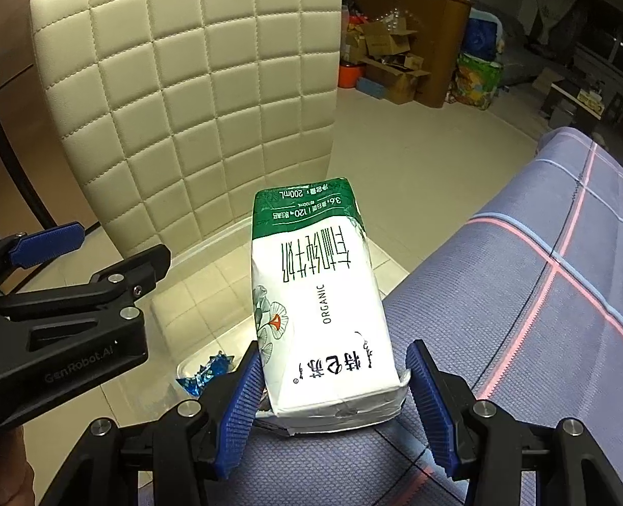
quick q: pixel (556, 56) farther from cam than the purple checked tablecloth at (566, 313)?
yep

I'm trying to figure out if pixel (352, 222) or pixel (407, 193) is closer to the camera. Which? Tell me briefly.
Closer: pixel (352, 222)

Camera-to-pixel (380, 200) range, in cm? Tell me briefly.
Maybe 132.8 centimetres.

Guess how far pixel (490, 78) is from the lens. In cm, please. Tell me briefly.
About 187.1 centimetres.

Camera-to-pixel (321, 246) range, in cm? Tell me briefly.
I'd estimate 12.1 centimetres.

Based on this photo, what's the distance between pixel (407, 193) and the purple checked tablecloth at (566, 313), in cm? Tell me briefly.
My estimate is 128.1 centimetres.

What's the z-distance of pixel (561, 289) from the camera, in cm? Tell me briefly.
That's 16.2 centimetres.

